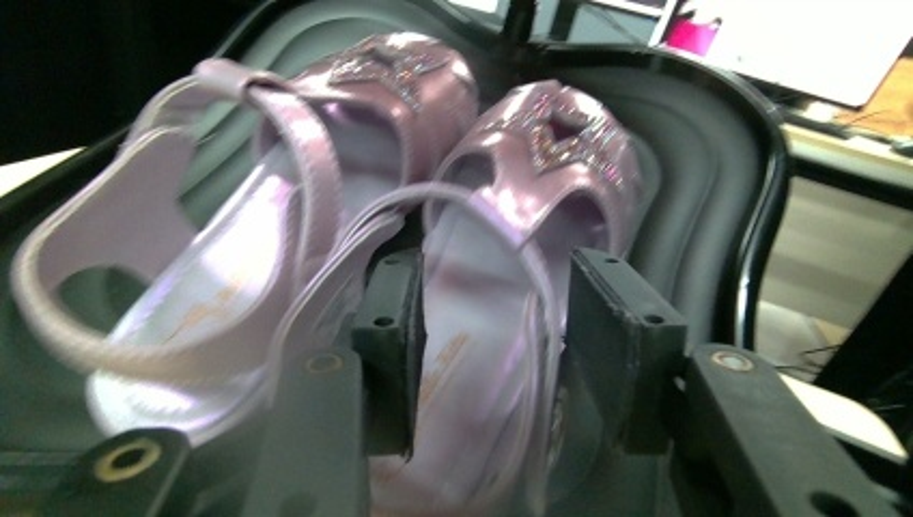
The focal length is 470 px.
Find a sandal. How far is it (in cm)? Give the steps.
Pixel: (369, 117)
Edges: (86, 384), (403, 32)
Apparent span = √((403 - 86)² + (384 - 32)²) = 474 px
Real span ≈ 16.1 cm
Distance from the camera = focal length · real span / apparent span = 470 · 16.1 / 474 = 16.0 cm
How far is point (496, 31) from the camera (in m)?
0.240
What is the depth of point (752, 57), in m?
1.290
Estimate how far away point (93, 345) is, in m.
0.094
